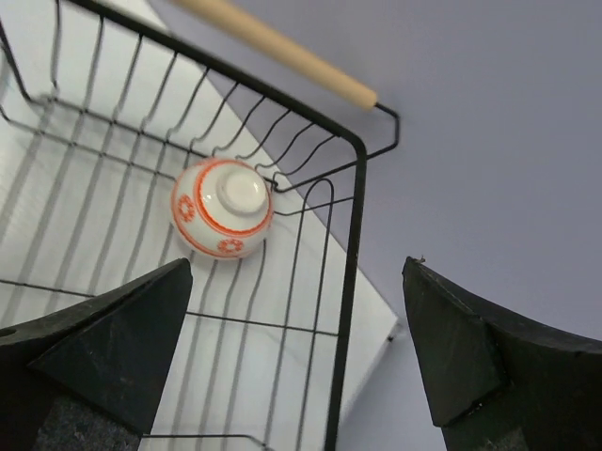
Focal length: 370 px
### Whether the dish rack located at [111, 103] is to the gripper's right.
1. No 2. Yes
1. No

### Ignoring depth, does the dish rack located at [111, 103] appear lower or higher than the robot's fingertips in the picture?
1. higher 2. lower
1. higher

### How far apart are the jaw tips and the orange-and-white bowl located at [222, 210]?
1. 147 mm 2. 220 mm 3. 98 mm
2. 220 mm

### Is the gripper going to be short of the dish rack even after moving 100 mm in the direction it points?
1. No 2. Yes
2. Yes

